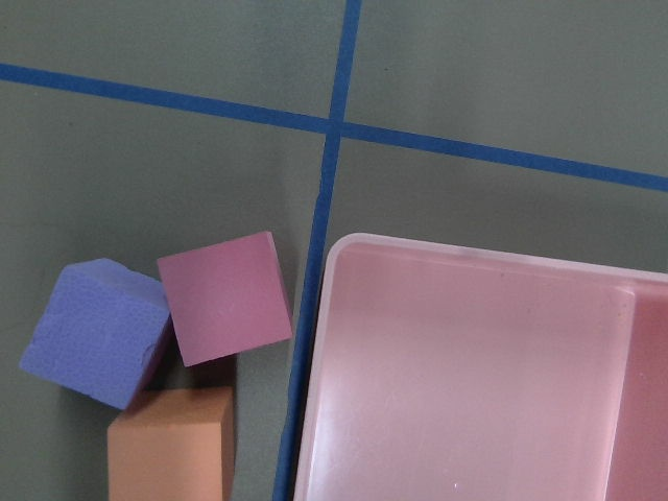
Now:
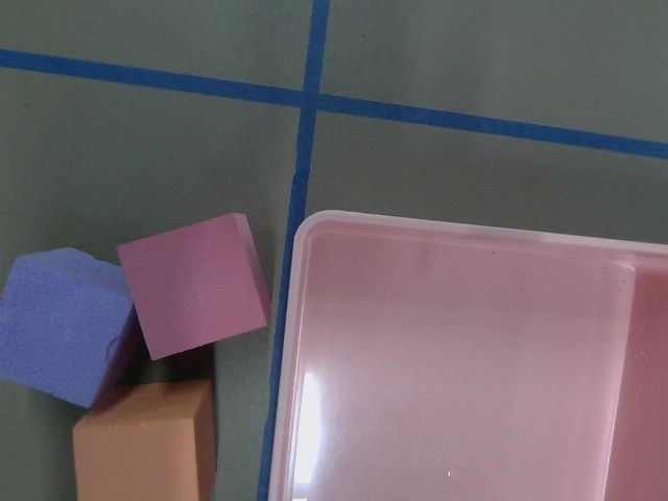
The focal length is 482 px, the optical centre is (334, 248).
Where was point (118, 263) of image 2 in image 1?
[153, 275]
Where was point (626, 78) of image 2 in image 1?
[629, 115]
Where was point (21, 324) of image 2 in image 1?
[65, 329]
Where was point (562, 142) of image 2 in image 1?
[568, 173]
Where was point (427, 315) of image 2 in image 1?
[438, 332]
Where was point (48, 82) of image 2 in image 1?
[92, 104]
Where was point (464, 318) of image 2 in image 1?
[474, 336]
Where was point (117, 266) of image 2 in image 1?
[150, 277]
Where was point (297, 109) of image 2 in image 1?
[323, 135]
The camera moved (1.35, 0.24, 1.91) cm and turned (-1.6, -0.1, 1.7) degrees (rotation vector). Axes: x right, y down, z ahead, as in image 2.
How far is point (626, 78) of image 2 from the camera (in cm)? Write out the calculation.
In image 1: (629, 115)
Lens distortion: small
Corrected for the turn = (629, 115) rotated by (1.6, 0.1, -1.7) degrees = (628, 91)
Disparity in y = 91 - 78 = 13 px
Pixels from centre = 91 - 248 = -157 px
Depth = (focal length * move down - pixels from centre * move ahead) / disparity = (482 * 0.24 - (-157) * 1.91) / 13 = (115.68 - (-299.87)) / 13 = 415.55 / 13 = 32.0 cm
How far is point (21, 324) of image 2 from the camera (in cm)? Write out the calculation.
In image 1: (65, 329)
Lens distortion: small
Corrected for the turn = (65, 329) rotated by (1.6, 0.1, -1.7) degrees = (70, 323)
Disparity in x = 70 - 21 = 49 px
Pixels from centre = 70 - 334 = -264 px
Depth = (focal length * move right - pixels from centre * move ahead) / disparity = (482 * 1.35 - (-264) * 1.91) / 49 = (650.7 - (-504.24)) / 49 = 1154.94 / 49 = 23.6 cm
